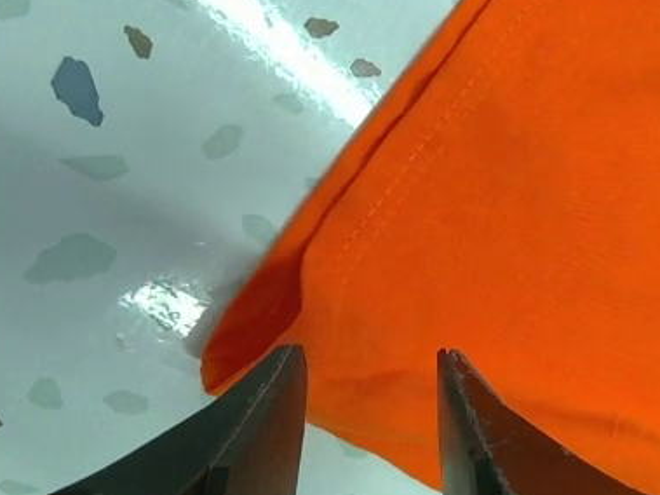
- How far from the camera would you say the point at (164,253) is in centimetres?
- 18.1 cm
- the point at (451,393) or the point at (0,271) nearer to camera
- the point at (451,393)
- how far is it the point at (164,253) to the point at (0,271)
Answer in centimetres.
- 3.7 cm
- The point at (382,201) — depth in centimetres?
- 19.8 cm
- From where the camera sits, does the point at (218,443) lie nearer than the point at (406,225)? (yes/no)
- yes
